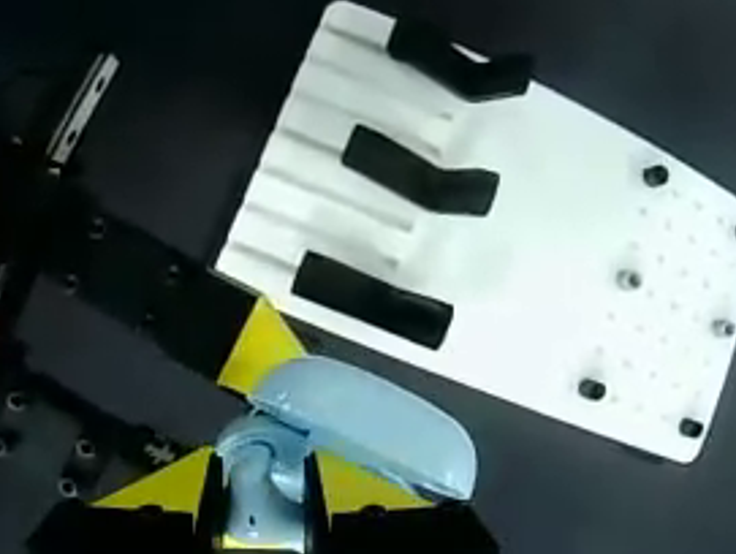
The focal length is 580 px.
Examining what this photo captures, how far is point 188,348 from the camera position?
4.66 inches

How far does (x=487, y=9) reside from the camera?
0.290 meters

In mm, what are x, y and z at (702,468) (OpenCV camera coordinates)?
(213, 120, 303)

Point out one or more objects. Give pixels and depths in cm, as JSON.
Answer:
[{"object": "earbud", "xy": [259, 490], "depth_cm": 11.2}]

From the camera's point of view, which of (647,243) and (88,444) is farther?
(647,243)

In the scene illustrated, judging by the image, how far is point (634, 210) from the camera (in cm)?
29.2

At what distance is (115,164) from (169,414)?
0.128 meters

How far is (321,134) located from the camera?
0.887 feet

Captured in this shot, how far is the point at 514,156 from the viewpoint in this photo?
28.4 centimetres

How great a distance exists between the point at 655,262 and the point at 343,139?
18.4cm

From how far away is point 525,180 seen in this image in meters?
0.284

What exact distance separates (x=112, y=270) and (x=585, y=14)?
30.1cm

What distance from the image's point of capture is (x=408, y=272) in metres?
0.275

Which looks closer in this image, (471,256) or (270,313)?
(270,313)

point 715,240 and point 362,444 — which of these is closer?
point 362,444

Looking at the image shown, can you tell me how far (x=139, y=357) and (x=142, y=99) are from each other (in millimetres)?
130

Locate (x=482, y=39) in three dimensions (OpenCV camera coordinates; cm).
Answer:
(6.5, -12.7, 28.9)

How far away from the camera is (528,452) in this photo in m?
0.287
